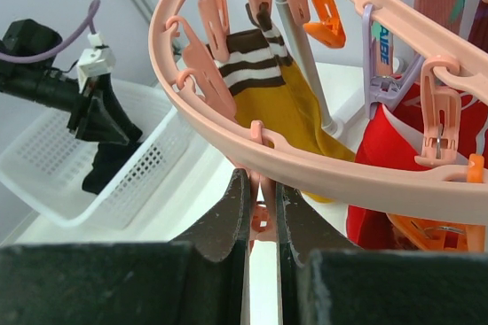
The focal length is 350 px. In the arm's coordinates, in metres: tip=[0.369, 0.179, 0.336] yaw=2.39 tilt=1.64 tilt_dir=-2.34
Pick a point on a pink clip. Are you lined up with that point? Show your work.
Pink clip: pixel (440, 100)
Spot straight below the gripper: (267, 177)
Gap right in the picture ≈ 0.078 m
Gap up in the picture ≈ 0.024 m
Picture right, in the arm's axes = (cos(yaw), sin(yaw)) = (cos(2.39), sin(2.39)) = (-0.731, 0.683)
Picture up, in the arm's axes = (-sin(yaw), cos(yaw)) = (-0.683, -0.731)
Move = gap right × picture right + gap up × picture up = 0.078 × (-0.731, 0.683) + 0.024 × (-0.683, -0.731) = (-0.073, 0.036) m
New position = tip + move = (0.369, 0.179) + (-0.073, 0.036) = (0.296, 0.215) m
Distance to move = √((-0.073)² + 0.036²) = 0.081 m
Lined up (within 0.02 m)? 0.081 ≥ 0.02, so no
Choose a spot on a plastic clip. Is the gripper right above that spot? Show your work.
Plastic clip: pixel (327, 32)
Spot straight below the gripper: (267, 177)
Gap right in the picture ≈ 0.037 m
Gap up in the picture ≈ 0.110 m
Picture right, in the arm's axes = (cos(yaw), sin(yaw)) = (cos(2.39), sin(2.39)) = (-0.731, 0.683)
Picture up, in the arm's axes = (-sin(yaw), cos(yaw)) = (-0.683, -0.731)
Move = gap right × picture right + gap up × picture up = 0.037 × (-0.731, 0.683) + 0.110 × (-0.683, -0.731) = (-0.102, -0.055) m
New position = tip + move = (0.369, 0.179) + (-0.102, -0.055) = (0.267, 0.124) m
Distance to move = √((-0.102)² + (-0.055)²) = 0.116 m
Lined up (within 0.02 m)? 0.116 ≥ 0.02, so no
